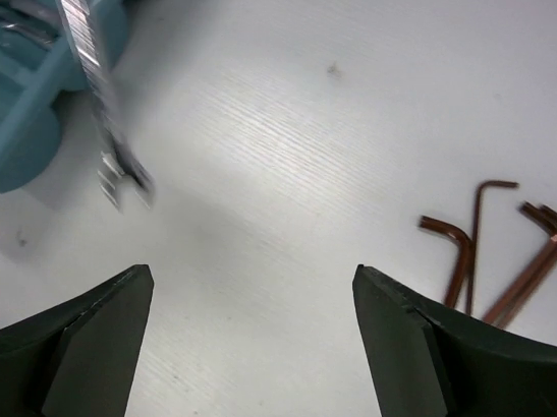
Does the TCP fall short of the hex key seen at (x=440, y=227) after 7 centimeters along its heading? Yes.
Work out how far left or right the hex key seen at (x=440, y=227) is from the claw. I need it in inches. It comes to 6.1 inches to the right.
